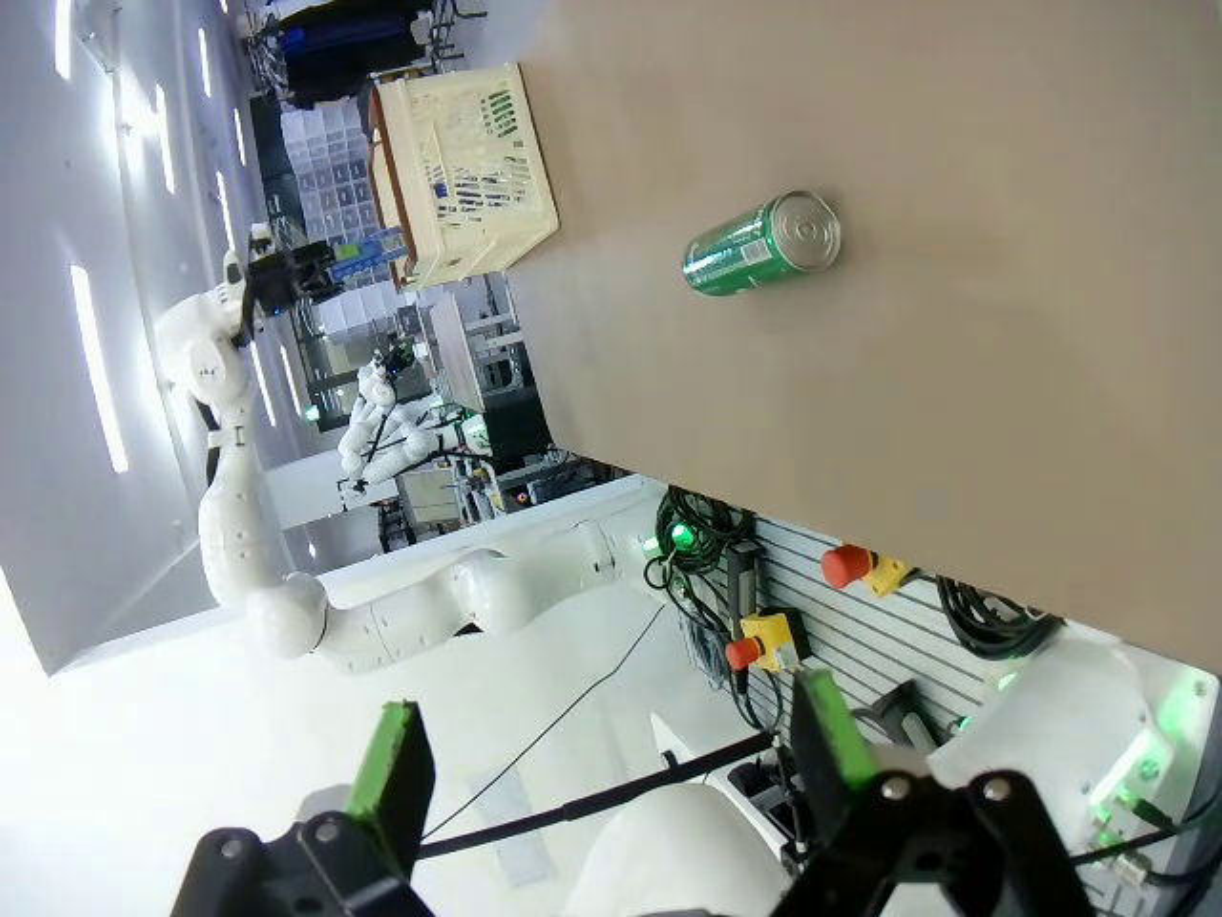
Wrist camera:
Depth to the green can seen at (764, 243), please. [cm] The green can seen at (764, 243) is at a depth of 40.1 cm.
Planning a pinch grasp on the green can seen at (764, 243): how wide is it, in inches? For the green can seen at (764, 243), the width is 1.8 in.
